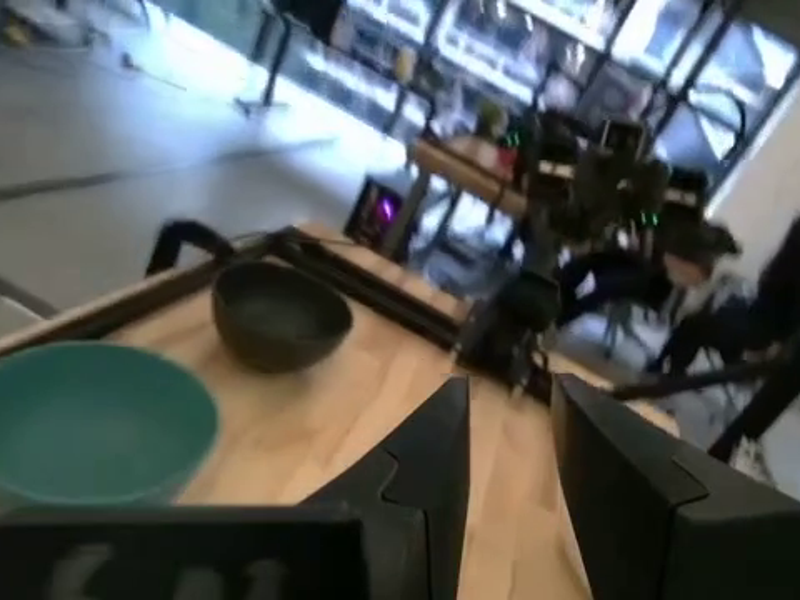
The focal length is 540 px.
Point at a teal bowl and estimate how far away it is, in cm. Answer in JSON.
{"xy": [84, 419], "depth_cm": 39.8}
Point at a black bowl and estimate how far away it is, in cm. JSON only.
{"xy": [280, 315], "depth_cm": 63.3}
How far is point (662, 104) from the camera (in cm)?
410.5
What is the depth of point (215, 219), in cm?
253.7
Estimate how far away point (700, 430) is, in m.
3.038
